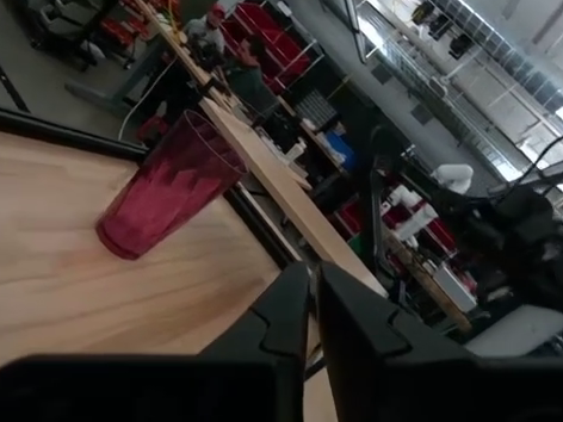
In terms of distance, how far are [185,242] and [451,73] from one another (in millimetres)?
4351

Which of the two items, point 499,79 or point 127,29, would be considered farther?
point 499,79

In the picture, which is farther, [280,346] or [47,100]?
[47,100]

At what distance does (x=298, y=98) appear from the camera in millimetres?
4705

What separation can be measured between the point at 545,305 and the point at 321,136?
3.90 meters

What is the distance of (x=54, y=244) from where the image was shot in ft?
1.15

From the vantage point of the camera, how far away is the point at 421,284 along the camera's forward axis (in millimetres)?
2412

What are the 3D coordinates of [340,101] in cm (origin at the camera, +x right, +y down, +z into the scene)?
(71.0, -131.3, 467.2)

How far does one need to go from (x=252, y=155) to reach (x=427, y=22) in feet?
14.61

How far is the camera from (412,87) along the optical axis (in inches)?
179.24

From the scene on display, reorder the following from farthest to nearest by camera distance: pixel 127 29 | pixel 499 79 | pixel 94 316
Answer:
pixel 499 79 > pixel 127 29 > pixel 94 316

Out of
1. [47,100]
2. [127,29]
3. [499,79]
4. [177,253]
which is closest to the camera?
[177,253]

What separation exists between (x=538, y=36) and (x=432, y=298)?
2.59 metres

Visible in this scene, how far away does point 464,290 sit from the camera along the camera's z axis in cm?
234.4

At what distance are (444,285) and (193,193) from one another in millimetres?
2335

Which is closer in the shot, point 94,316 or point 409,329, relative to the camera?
point 409,329

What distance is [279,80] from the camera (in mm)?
4725

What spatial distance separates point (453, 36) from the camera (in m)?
4.08

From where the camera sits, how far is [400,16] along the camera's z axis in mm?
4313

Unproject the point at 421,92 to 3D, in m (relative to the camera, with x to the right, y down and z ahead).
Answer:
(1.628, -1.378, 4.500)

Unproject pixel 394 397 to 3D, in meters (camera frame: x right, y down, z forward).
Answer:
(0.016, 0.026, 0.054)

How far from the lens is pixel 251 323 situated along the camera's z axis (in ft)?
0.23

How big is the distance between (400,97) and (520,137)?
1377 mm
